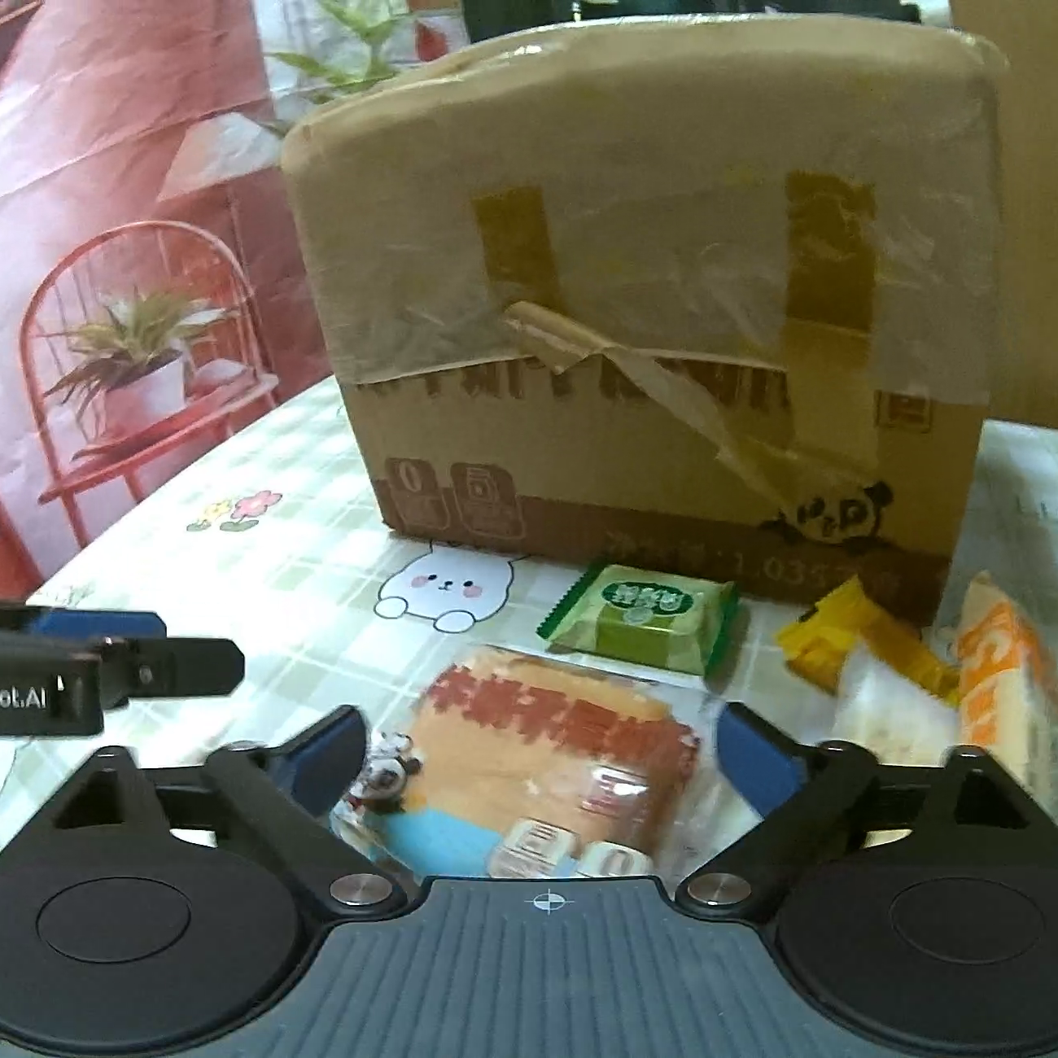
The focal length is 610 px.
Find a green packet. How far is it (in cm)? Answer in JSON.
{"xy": [644, 619], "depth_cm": 22.9}
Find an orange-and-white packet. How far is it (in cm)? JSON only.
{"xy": [1010, 684], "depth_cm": 13.8}
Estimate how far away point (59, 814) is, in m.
0.056
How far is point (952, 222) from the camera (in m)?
0.131
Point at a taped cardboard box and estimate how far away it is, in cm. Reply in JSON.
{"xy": [652, 326], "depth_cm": 19.9}
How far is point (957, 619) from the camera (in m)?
0.220
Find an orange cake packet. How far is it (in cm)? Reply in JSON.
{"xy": [562, 749], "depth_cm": 12.2}
